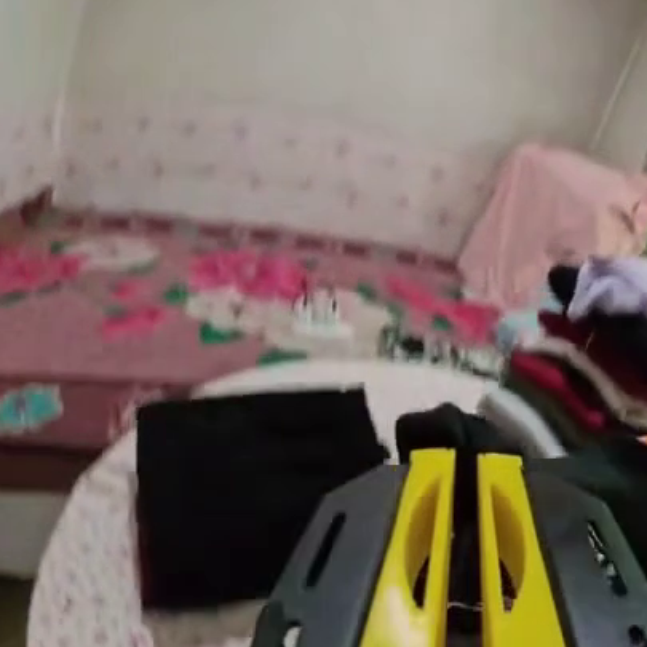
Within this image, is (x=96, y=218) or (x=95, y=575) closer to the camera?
(x=95, y=575)

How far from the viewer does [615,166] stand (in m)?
2.217

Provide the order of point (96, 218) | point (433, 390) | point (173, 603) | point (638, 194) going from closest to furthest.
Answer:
point (173, 603) → point (433, 390) → point (638, 194) → point (96, 218)

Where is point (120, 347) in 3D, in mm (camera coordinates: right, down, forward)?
(-551, 37, 1209)

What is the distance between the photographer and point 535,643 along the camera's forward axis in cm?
5.4

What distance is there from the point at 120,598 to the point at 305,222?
2.226m

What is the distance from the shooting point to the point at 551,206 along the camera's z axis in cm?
201.8

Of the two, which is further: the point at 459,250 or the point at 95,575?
the point at 459,250

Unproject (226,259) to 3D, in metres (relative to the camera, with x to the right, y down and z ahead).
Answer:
(-0.414, -0.277, 1.967)

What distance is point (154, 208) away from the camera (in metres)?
2.438

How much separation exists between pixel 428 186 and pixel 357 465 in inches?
87.86

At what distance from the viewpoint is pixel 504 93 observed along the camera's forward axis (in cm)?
232.4

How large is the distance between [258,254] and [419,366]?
1139 millimetres

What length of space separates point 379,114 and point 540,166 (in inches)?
34.57

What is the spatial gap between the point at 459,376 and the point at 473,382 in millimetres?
43

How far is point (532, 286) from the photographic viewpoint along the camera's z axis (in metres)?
2.050

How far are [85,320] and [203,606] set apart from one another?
3.585 ft

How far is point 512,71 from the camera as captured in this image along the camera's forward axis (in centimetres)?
227.5

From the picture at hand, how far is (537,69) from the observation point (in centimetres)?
226.6

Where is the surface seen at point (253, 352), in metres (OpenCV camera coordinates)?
(-0.193, 0.073, 1.267)

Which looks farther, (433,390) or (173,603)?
(433,390)

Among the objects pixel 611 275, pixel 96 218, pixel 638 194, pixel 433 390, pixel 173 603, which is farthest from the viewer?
pixel 96 218

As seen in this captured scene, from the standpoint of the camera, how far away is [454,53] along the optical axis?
224.7cm
